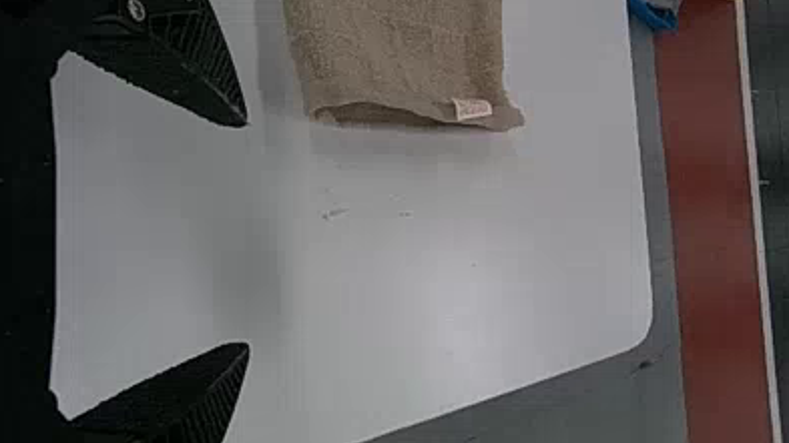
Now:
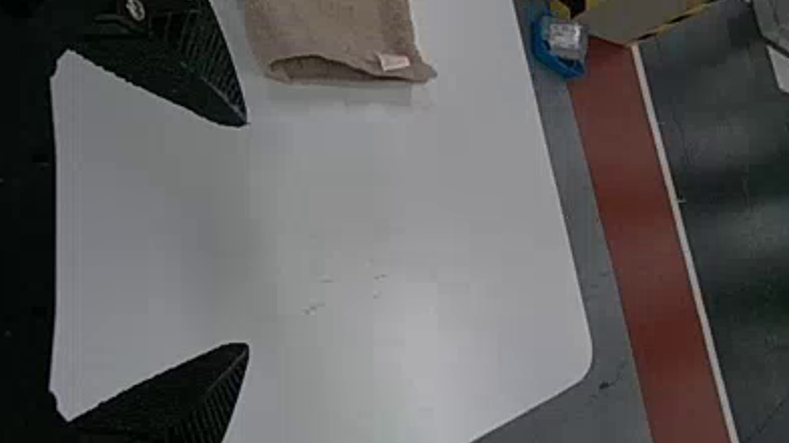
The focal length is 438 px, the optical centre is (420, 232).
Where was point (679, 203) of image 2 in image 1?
[760, 186]
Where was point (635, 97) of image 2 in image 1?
[730, 59]
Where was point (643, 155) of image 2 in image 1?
[728, 126]
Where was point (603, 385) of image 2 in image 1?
[644, 364]
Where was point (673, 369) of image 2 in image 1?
[722, 360]
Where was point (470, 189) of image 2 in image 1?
[539, 109]
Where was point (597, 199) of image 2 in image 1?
[667, 169]
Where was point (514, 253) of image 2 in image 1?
[581, 192]
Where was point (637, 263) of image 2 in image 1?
[701, 243]
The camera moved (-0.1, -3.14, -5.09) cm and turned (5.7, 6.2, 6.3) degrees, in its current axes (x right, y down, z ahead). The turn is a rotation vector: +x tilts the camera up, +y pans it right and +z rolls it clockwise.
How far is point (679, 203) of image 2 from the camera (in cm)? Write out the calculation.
Same point in image 1: (760, 186)
Lens distortion: small
With the camera's turn undone = (760, 186) rotated by (-5.7, -6.2, -6.3) degrees = (683, 200)
Shift in x = 683 - 679 = 4 px, too small to triangulate
Depth by eye: about 272.6 cm
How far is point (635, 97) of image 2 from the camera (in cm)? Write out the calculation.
Same point in image 1: (730, 59)
Lens distortion: small
With the camera's turn undone = (730, 59) rotated by (-5.7, -6.2, -6.3) degrees = (639, 90)
Shift in y = 90 - 97 = -7 px, too small to triangulate
Depth by eye: about 264.2 cm
